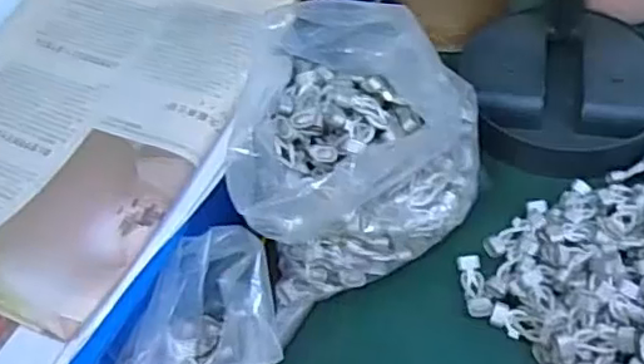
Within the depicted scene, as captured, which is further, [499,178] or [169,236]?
[499,178]

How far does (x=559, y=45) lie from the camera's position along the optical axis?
58.7cm

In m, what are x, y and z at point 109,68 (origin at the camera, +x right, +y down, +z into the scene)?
(-0.139, -0.074, 0.471)

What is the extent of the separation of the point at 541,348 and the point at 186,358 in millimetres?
210

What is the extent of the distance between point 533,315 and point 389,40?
0.19 meters

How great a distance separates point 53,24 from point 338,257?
25.6 cm

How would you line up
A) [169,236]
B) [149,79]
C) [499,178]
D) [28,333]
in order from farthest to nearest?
[499,178] > [149,79] > [169,236] > [28,333]

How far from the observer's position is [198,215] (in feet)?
1.39

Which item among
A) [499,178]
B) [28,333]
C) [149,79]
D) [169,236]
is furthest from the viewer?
[499,178]

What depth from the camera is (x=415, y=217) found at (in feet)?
1.41

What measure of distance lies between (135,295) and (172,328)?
0.098 feet

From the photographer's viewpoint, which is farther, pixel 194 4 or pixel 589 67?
pixel 589 67

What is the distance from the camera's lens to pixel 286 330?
452 mm

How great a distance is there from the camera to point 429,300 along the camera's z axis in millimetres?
468

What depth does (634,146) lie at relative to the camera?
506 mm

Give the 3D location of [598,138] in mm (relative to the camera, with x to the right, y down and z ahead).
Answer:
(199, -31, 516)

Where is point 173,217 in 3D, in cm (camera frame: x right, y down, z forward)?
(-8.6, 2.1, 41.5)

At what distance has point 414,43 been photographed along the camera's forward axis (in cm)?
41.6

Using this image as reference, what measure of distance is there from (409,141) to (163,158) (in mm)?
147

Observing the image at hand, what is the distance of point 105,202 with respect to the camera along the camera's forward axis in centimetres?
41.3

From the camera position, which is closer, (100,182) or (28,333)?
(28,333)

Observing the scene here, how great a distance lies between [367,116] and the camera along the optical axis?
1.411 feet

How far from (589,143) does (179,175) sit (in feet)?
0.96
